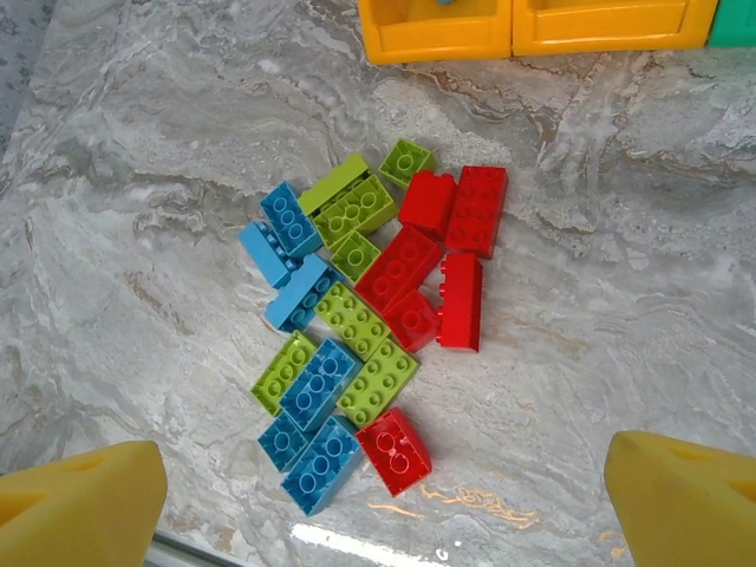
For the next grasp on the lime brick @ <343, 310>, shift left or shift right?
left

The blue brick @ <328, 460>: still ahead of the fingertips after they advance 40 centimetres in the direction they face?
no

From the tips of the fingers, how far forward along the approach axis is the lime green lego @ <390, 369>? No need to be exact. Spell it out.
twenty-one centimetres

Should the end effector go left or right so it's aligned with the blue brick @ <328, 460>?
left

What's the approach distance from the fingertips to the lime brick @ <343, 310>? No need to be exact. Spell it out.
twenty-five centimetres

